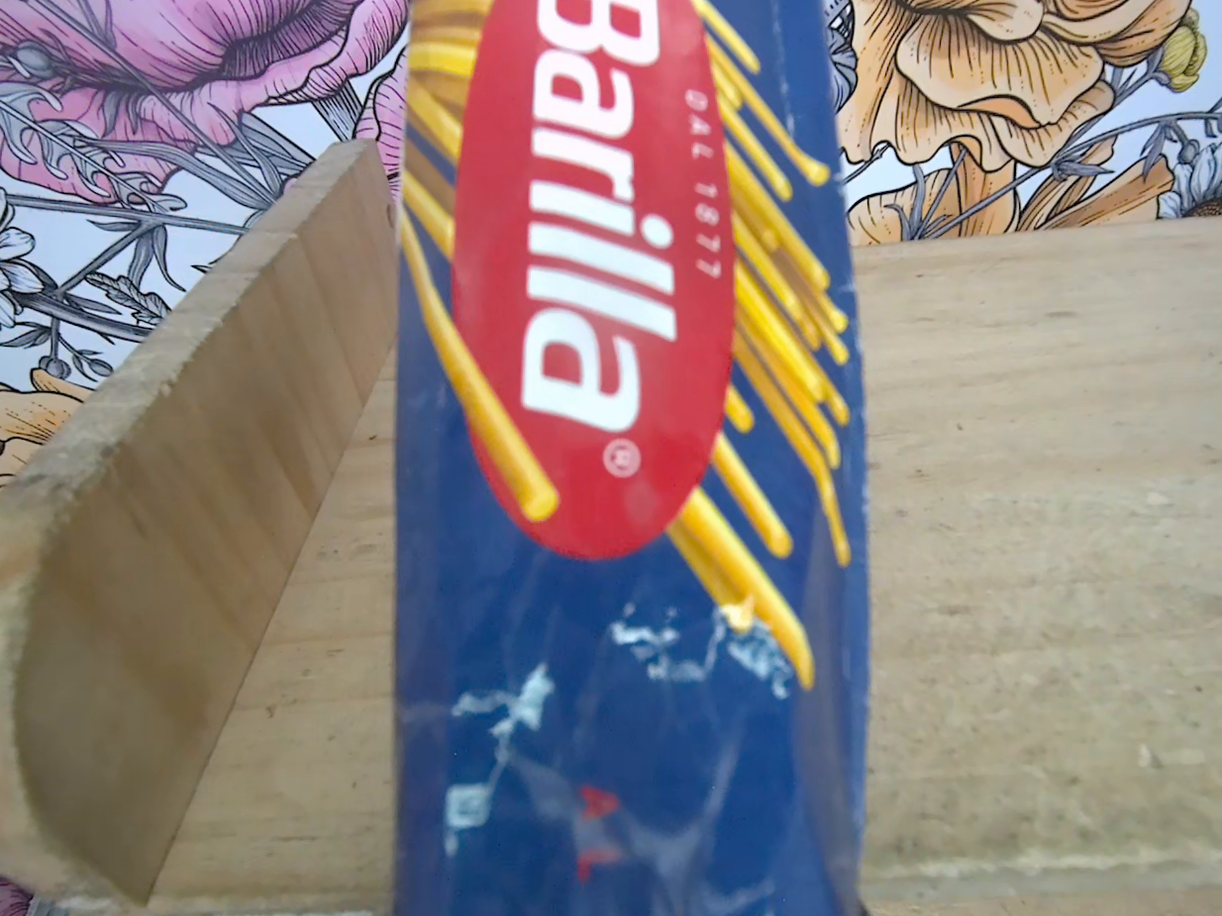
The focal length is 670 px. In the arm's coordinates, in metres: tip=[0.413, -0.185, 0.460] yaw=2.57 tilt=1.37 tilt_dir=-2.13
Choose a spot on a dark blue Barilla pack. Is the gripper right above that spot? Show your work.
Dark blue Barilla pack: pixel (614, 404)
Where the gripper would land: (631, 849)
Offset right in the image ≈ 0.002 m
Offset up in the image ≈ 0.015 m
Image right, in the arm's axes = (cos(yaw), sin(yaw)) = (cos(2.57), sin(2.57)) = (-0.841, 0.541)
Image up, in the arm's axes = (-sin(yaw), cos(yaw)) = (-0.541, -0.841)
Move = offset right · image right + offset up · image up = 0.002 · (-0.841, 0.541) + 0.015 · (-0.541, -0.841) = (-0.010, -0.012) m
Goal = tip + move = (0.413, -0.185) + (-0.010, -0.012) = (0.403, -0.197) m
Length of the move = √((-0.010)² + (-0.012)²) = 0.016 m
Lined up (within 0.02 m)? 0.016 < 0.02, so yes
